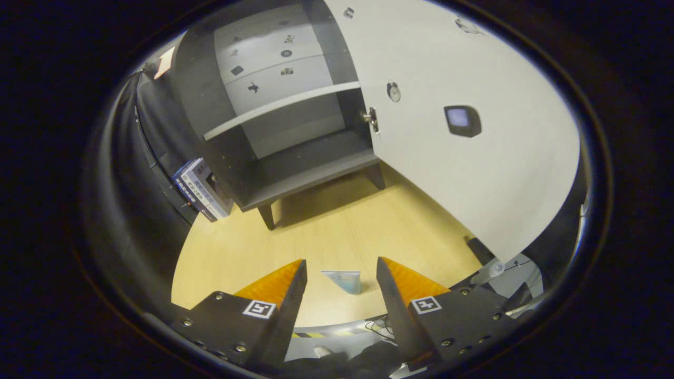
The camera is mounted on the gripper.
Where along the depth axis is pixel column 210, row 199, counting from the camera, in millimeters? Pixel column 210, row 199 sits about 481 mm away.
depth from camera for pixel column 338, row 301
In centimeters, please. That's 27.5 cm.
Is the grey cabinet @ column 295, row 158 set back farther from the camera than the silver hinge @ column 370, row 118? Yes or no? yes
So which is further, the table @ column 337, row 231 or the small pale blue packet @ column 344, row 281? The table, by depth.
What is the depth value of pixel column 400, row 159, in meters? I'd estimate 0.315 m.
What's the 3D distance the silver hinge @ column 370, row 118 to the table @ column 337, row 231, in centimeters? That's roughly 30.8 cm.
